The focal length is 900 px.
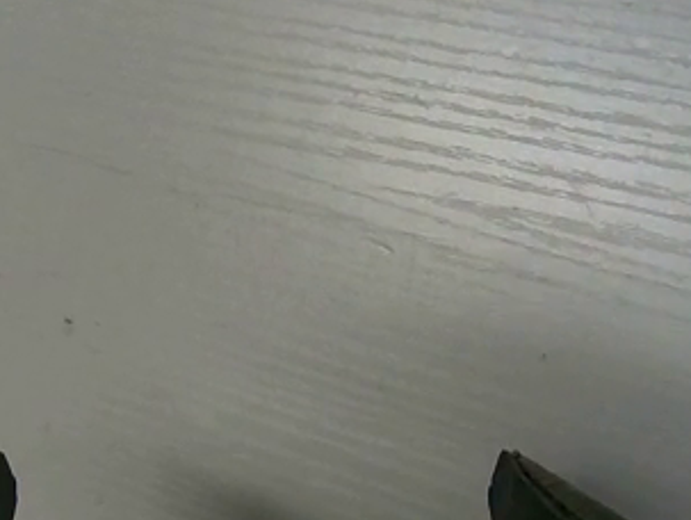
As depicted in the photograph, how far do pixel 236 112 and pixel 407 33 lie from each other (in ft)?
0.142

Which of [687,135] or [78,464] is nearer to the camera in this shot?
[687,135]

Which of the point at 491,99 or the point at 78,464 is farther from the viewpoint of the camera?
the point at 78,464

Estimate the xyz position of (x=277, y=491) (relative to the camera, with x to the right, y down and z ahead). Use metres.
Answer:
(-0.017, 0.056, 0.210)

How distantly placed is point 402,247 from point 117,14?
91 millimetres

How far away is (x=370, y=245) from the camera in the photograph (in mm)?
207

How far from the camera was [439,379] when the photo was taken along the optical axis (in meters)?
0.202

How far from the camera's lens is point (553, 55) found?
19.9 centimetres

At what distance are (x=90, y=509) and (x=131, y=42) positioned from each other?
118mm

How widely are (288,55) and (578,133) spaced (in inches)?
2.66

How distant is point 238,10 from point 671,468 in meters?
0.142

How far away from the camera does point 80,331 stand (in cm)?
22.4

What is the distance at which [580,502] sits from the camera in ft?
0.382

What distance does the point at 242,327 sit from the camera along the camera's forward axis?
21.4cm

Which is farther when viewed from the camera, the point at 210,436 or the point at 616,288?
the point at 210,436

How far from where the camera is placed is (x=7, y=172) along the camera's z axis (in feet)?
0.756

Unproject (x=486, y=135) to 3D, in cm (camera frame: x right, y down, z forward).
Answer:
(3.0, -2.7, 20.2)

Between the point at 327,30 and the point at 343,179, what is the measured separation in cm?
3.4

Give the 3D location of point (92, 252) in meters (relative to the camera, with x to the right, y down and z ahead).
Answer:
(-0.064, -0.002, 0.224)

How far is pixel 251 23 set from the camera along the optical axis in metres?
0.216

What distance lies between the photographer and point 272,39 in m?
0.214
